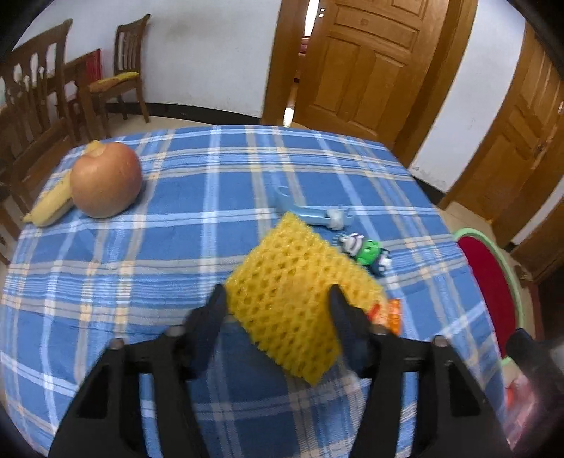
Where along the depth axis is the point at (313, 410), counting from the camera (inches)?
About 4 inches

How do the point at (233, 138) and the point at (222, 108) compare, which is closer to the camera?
The point at (233, 138)

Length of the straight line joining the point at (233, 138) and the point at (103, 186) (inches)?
About 7 inches

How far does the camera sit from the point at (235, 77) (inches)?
About 42 inches

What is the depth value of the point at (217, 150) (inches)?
About 9 inches

